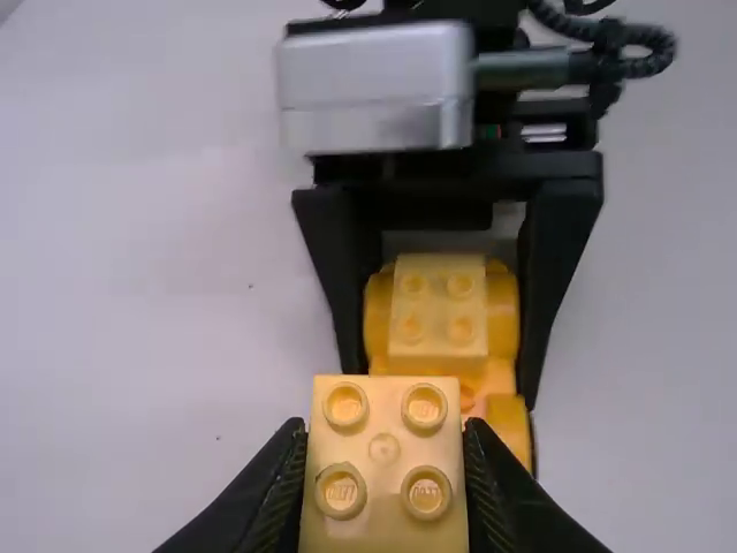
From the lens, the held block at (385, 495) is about 0.087 m away.
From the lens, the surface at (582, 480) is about 0.154 m away.
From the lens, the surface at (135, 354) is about 0.206 m away.
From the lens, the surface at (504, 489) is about 0.065 m away.
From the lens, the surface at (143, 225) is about 0.248 m away.
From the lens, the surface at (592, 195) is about 0.135 m away.
